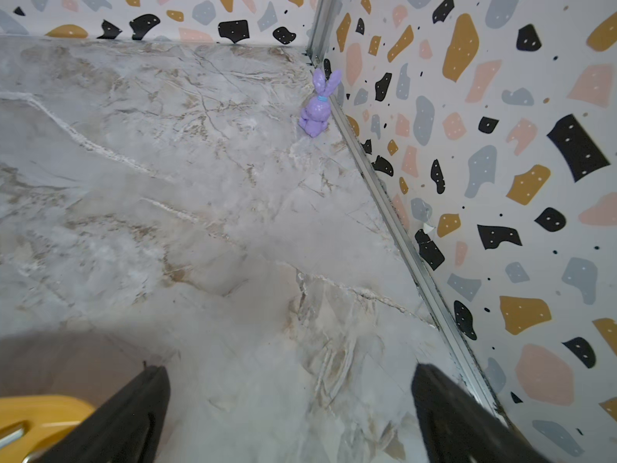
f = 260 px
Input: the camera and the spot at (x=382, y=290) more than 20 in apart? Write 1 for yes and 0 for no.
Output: 0
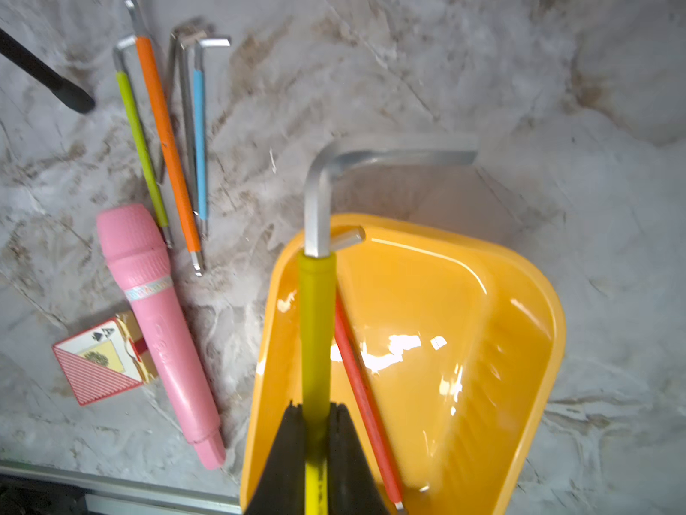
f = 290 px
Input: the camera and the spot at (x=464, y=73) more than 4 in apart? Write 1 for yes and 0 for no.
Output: 1
